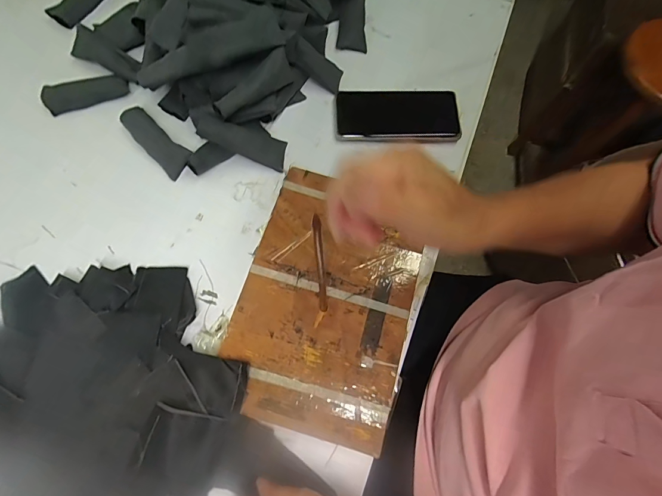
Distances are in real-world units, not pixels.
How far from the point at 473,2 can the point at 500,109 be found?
3.078ft

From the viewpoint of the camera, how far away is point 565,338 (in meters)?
0.256

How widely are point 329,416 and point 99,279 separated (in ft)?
0.879

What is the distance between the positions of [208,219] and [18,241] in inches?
8.29

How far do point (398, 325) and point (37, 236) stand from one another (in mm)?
415

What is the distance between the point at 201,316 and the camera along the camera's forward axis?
375mm

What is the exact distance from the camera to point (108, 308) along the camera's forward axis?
1.140ft

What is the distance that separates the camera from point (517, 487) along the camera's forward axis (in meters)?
0.251

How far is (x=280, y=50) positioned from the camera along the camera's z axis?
0.401m

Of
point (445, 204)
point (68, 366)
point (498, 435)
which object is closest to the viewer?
point (445, 204)

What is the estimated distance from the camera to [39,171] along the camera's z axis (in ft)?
1.398

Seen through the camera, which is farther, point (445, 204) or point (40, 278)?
point (40, 278)

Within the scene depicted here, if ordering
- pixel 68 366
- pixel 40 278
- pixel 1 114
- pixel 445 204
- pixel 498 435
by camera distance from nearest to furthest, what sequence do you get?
pixel 445 204, pixel 498 435, pixel 68 366, pixel 40 278, pixel 1 114

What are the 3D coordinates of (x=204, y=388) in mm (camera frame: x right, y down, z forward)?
(-118, 132, 330)

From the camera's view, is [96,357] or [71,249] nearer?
[96,357]

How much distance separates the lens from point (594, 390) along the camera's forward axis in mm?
216

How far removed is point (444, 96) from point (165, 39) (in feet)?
1.147

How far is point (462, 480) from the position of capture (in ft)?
1.030

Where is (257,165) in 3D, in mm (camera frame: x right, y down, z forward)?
(-91, -102, 436)

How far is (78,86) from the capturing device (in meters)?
0.458

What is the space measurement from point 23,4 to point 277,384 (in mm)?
648

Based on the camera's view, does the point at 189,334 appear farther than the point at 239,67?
No

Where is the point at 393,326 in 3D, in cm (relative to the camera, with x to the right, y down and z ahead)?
(6.5, 8.3, 37.0)
